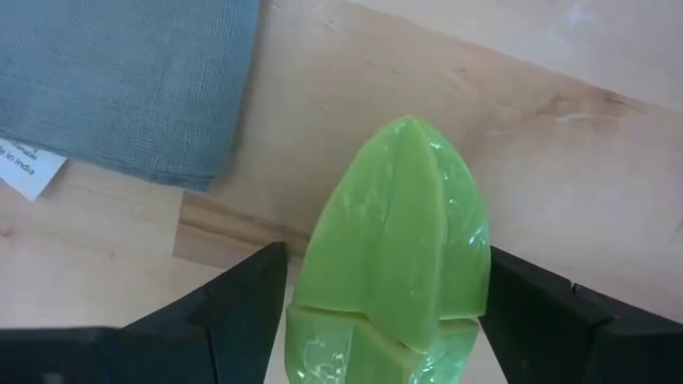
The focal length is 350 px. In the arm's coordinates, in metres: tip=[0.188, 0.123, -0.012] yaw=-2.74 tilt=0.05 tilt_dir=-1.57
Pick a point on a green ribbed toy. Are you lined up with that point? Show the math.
Green ribbed toy: at (395, 235)
Going straight down, the gripper lands at: (377, 252)
Offset right in the image: about 0.001 m
Offset up in the image: about 0.019 m
Image right, in the arm's axes = (cos(yaw), sin(yaw)) = (cos(-2.74), sin(-2.74)) = (-0.920, -0.391)
Image up, in the arm's axes = (-sin(yaw), cos(yaw)) = (0.391, -0.920)
Move = offset right * image right + offset up * image up = 0.001 * (-0.920, -0.391) + 0.019 * (0.391, -0.920) = (0.007, -0.018) m
Target = tip + move = (0.188, 0.123) + (0.007, -0.018) = (0.195, 0.105) m
Length of the move = sqrt(0.007^2 + (-0.018)^2) = 0.019 m
Lined up (within 0.02 m)? 0.019 < 0.02, so yes
